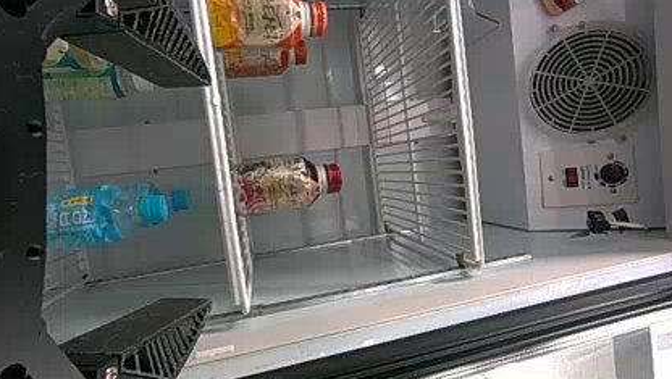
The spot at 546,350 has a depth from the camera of thirty-two centimetres.
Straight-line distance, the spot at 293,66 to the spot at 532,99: forty-six centimetres.
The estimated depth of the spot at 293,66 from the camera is seventy-four centimetres.
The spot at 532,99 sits fifty-nine centimetres from the camera.
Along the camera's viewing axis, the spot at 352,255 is sixty-three centimetres out.
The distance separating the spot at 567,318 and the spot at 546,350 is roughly four centimetres.
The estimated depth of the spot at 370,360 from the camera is thirty centimetres.
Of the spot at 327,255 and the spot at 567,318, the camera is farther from the spot at 327,255.
